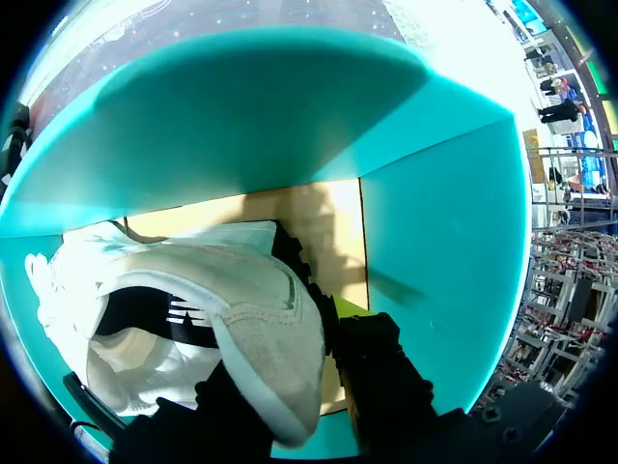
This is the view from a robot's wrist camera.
Nearer to camera: the spot at pixel [361, 247], or the spot at pixel [424, 254]?
the spot at pixel [424, 254]
I'd like to know the distance between the spot at pixel [463, 360] and the spot at pixel [143, 236]. [cm]
23.5 cm
If I'm looking through this camera, how far away is the spot at pixel [383, 304] (cm)?
14.9 cm
How far into the scene is the spot at pixel [143, 236], counting from the camera (cm)?
13.0 cm
